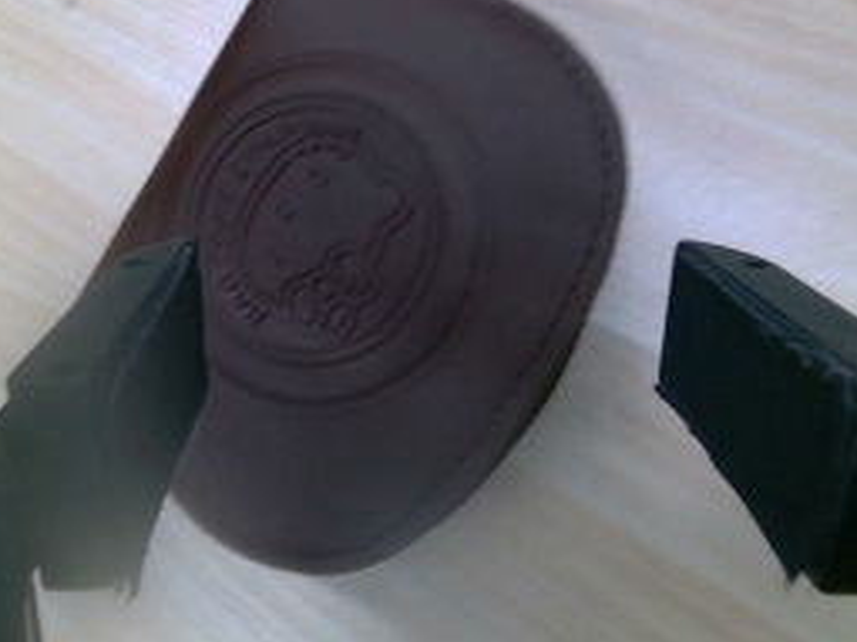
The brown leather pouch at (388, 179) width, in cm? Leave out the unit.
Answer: 8.2
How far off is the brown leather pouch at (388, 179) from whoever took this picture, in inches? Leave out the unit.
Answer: 5.0
